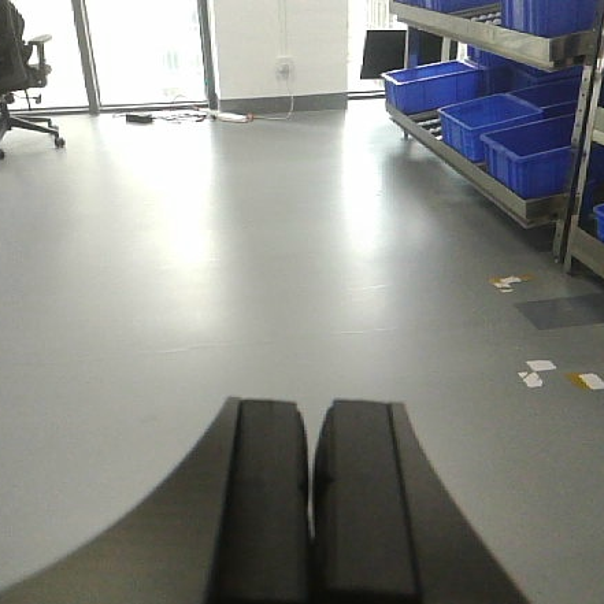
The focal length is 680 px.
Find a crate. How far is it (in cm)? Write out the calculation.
Position in the image: (415, 89)
Opposite edges: (387, 95), (484, 76)
Apparent span = √((484 - 387)² + (95 - 76)²) = 99 px
Physical span ≈ 49.5 cm
Distance = focal length × physical span / apparent span = 680 × 49.5 / 99 = 340.0 cm
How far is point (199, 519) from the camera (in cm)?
8.3
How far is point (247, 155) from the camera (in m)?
3.655
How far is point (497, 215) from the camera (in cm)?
280.1
